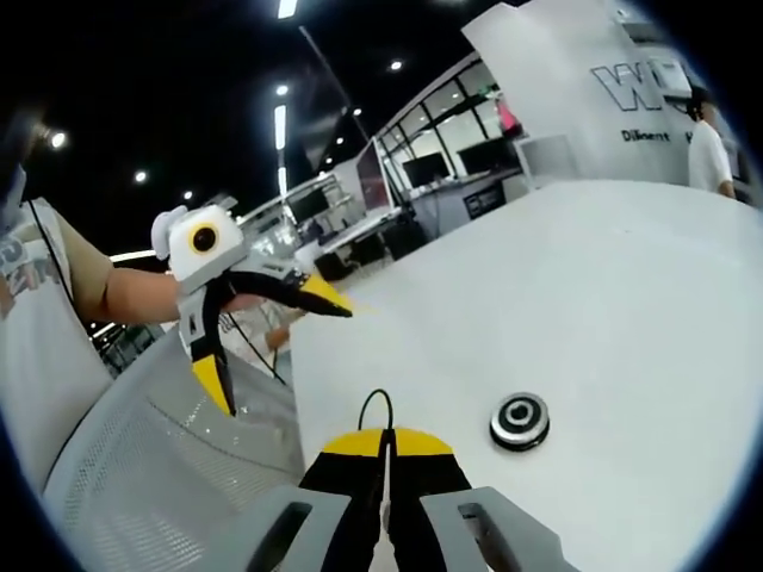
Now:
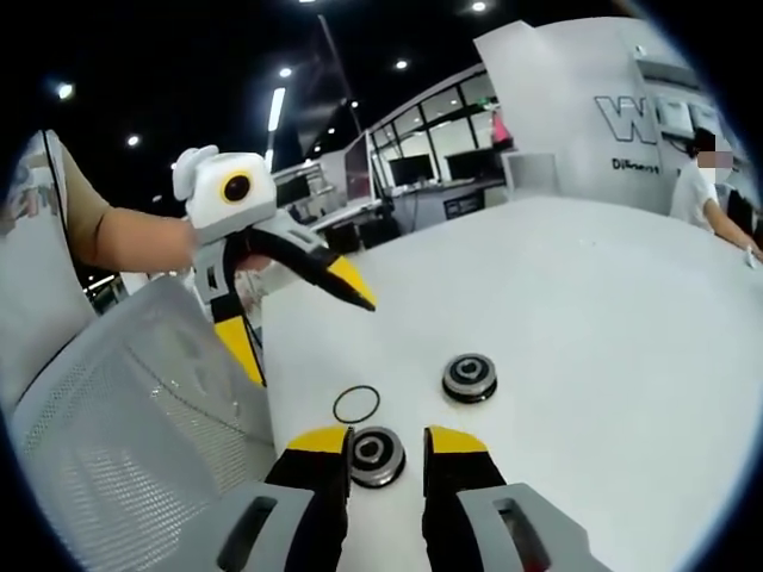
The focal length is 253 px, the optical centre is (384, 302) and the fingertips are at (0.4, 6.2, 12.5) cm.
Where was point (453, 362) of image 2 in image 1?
[501, 406]
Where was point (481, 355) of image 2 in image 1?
[531, 394]
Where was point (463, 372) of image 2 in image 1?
[513, 418]
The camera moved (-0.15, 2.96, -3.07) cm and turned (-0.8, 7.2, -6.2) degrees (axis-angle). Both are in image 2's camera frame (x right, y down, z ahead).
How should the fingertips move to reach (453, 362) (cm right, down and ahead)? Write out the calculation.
Same point in image 1: (501, 406)
Lens distortion: too large to triangulate
Depth ~ 19.7 cm
Right of the camera ~ 5.6 cm
Down from the camera ~ 4.9 cm
From the fingertips = (right, down, depth) - fingertips = (5.6, 4.9, 19.7) - (0.4, 6.2, 12.5) = (5.2, -1.3, 7.2) cm
Would closing now pinch that exact spot? no
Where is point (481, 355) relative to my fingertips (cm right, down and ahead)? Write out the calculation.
Same point in image 1: (531, 394)
Lens distortion: too large to triangulate
Depth ~ 19.4 cm
Right of the camera ~ 7.9 cm
Down from the camera ~ 4.3 cm
From the fingertips = (right, down, depth) - fingertips = (7.9, 4.3, 19.4) - (0.4, 6.2, 12.5) = (7.5, -1.9, 6.9) cm
Would closing now pinch that exact spot? no
